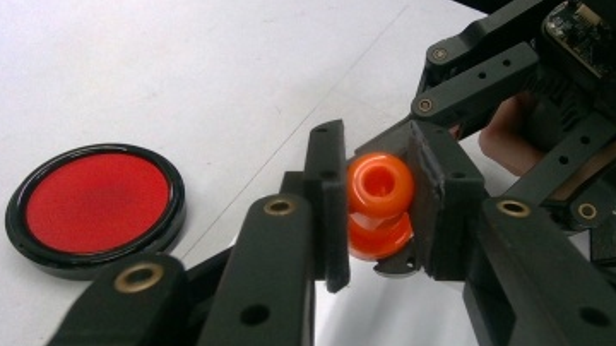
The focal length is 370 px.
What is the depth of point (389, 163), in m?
0.104
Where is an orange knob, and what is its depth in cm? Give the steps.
Pixel: (379, 175)
Opposite edges: (380, 153), (380, 257)
Size in pixels = 257 - 153 = 104 px
Physical size ~ 3.0 cm
Depth = focal length * physical size / size in pixels = 370 * 3.0 / 104 = 10.7 cm
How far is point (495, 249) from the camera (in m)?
0.070
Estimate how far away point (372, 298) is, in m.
0.179
